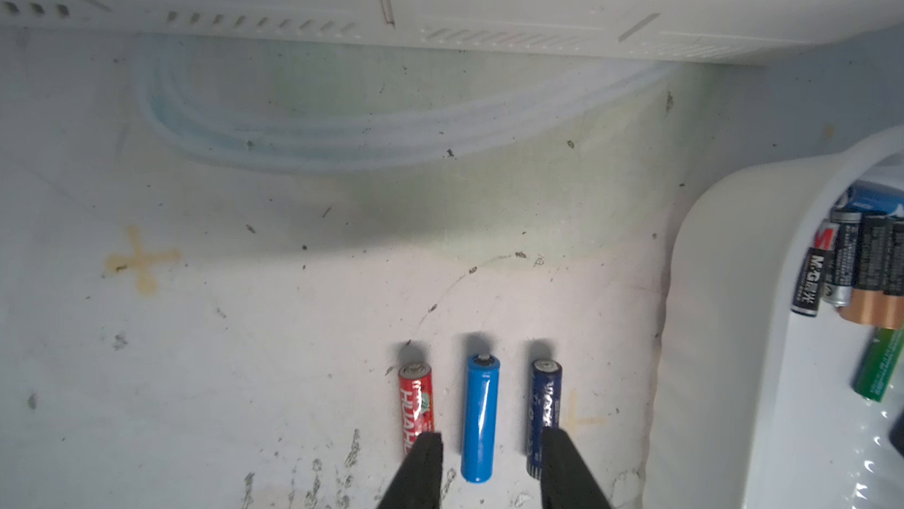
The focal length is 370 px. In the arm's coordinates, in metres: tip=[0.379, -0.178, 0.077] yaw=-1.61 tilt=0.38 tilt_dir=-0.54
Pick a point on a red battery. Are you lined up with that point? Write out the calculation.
Red battery: pixel (416, 379)
Going straight down, the gripper lands at: (464, 328)
Gap right in the image ≈ -0.020 m
Gap up in the image ≈ -0.013 m
Image right, in the arm's axes = (cos(yaw), sin(yaw)) = (cos(-1.61), sin(-1.61)) = (-0.039, -0.999)
Image up, in the arm's axes = (-sin(yaw), cos(yaw)) = (0.999, -0.039)
Move = gap right × image right + gap up × image up = -0.020 × (-0.039, -0.999) + (-0.013) × (0.999, -0.039) = (-0.012, 0.020) m
Target = tip + move = (0.379, -0.178) + (-0.012, 0.020) = (0.367, -0.158) m
Length of the move = √((-0.012)² + 0.020²) = 0.023 m
Lined up (within 0.02 m)? 0.023 ≥ 0.02, so no
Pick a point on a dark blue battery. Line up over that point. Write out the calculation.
Dark blue battery: pixel (544, 402)
Going straight down, the gripper lands at: (464, 328)
Gap right in the image ≈ 0.032 m
Gap up in the image ≈ -0.029 m
Image right, in the arm's axes = (cos(yaw), sin(yaw)) = (cos(-1.61), sin(-1.61)) = (-0.039, -0.999)
Image up, in the arm's axes = (-sin(yaw), cos(yaw)) = (0.999, -0.039)
Move = gap right × image right + gap up × image up = 0.032 × (-0.039, -0.999) + (-0.029) × (0.999, -0.039) = (-0.030, -0.031) m
Target = tip + move = (0.379, -0.178) + (-0.030, -0.031) = (0.349, -0.209) m
Length of the move = √((-0.030)² + (-0.031)²) = 0.043 m
Lined up before moving (within 0.02 m)? 0.043 ≥ 0.02, so no
